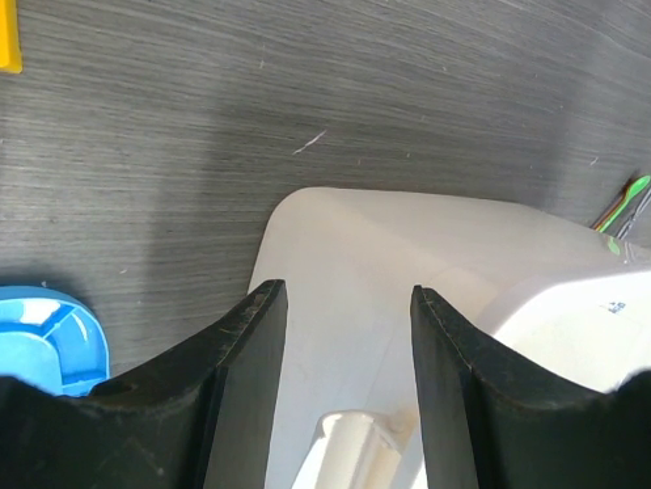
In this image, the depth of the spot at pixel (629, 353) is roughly 41.2 cm.
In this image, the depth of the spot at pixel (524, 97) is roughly 40.1 cm.
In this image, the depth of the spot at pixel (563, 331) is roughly 45.6 cm.
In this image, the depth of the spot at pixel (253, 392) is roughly 10.0 cm.
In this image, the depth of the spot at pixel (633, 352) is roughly 40.9 cm.
